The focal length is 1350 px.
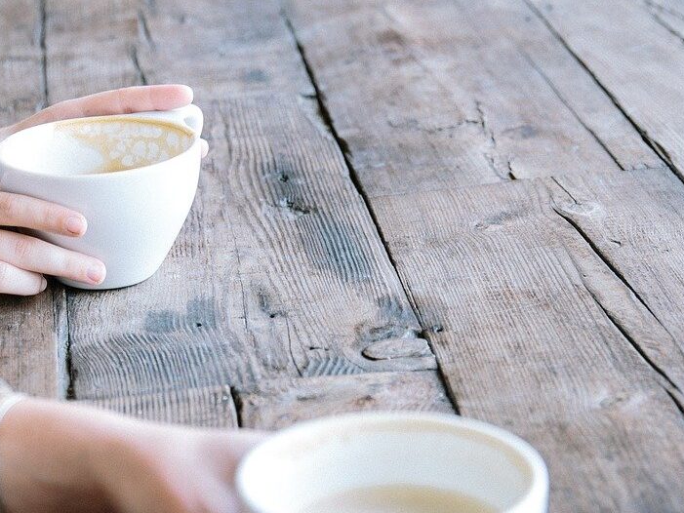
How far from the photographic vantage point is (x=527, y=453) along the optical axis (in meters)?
0.52

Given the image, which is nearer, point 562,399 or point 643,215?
point 562,399

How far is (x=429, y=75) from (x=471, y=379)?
52 cm

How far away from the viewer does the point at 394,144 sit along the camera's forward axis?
104 cm

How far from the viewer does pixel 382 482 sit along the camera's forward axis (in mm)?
549

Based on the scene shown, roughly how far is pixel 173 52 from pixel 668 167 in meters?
0.51

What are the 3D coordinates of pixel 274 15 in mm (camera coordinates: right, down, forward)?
(-68, -243, 1363)

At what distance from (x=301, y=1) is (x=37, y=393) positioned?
30.7 inches

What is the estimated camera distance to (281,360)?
0.74 metres

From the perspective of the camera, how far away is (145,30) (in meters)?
1.33

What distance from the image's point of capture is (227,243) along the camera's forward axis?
0.89 metres

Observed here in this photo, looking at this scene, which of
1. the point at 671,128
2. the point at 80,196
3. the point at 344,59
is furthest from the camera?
the point at 344,59

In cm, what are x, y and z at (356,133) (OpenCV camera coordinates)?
(1, -10, 106)

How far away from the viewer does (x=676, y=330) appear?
75 centimetres

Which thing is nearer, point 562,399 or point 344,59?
point 562,399

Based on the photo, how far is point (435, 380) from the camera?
28.1 inches

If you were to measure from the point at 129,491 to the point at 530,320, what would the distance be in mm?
290

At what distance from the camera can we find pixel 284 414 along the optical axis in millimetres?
683

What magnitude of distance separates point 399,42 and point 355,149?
267 millimetres

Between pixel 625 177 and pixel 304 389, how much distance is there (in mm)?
353

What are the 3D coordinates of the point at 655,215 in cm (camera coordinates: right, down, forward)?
(20, -3, 90)

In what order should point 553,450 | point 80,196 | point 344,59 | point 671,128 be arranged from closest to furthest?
point 553,450
point 80,196
point 671,128
point 344,59

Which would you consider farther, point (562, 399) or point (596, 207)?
point (596, 207)
